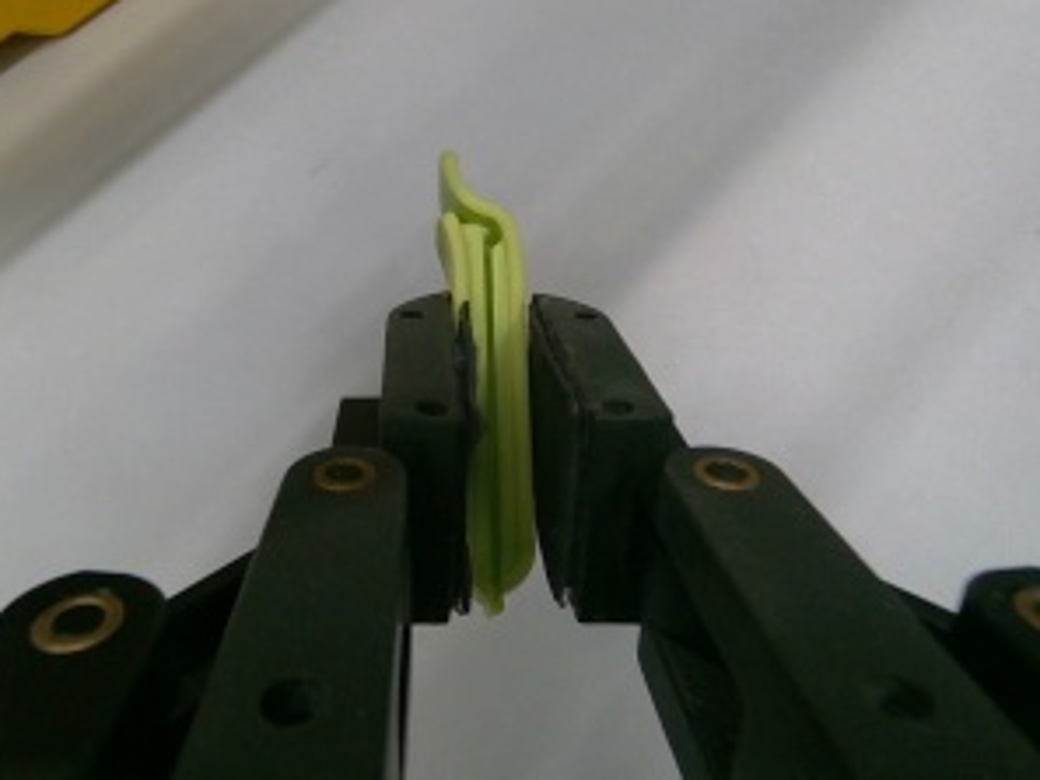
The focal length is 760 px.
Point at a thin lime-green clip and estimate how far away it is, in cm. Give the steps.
Pixel: (481, 246)
Endpoints: (475, 195), (513, 585)
Size in pixels = √((513 - 475)² + (585 - 195)²) = 392 px
Real size ≈ 4.8 cm
Depth = focal length × real size / size in pixels = 760 × 4.8 / 392 = 9.3 cm
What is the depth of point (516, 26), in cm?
17.8
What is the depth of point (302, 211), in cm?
16.3
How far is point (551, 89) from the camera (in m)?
0.170
